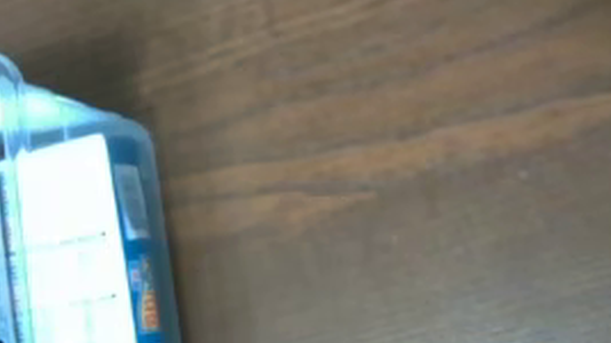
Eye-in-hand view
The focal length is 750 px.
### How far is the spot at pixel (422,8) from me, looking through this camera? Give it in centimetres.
31.8 centimetres from the camera.

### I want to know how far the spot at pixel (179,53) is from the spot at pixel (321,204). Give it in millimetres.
It's about 103 millimetres.

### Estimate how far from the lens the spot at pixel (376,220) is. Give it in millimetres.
320 millimetres, roughly.

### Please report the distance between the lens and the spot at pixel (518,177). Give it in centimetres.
29.7 centimetres from the camera.

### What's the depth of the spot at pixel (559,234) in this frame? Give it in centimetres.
Approximately 28.9 centimetres.

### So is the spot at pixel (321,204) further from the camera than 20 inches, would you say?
no

